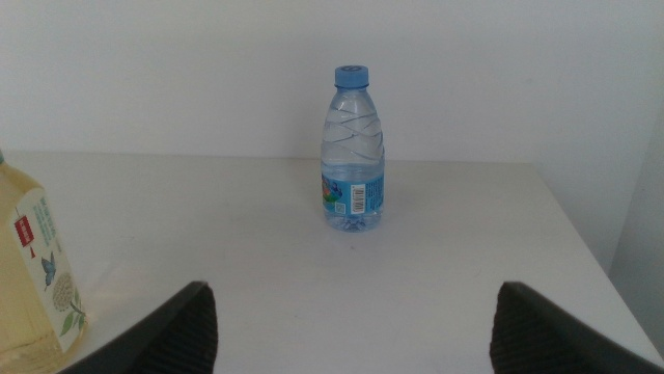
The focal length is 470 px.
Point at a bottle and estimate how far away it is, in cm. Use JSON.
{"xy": [351, 147], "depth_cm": 45.4}
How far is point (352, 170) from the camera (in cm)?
46.2
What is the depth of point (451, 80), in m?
0.603
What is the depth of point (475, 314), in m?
0.386
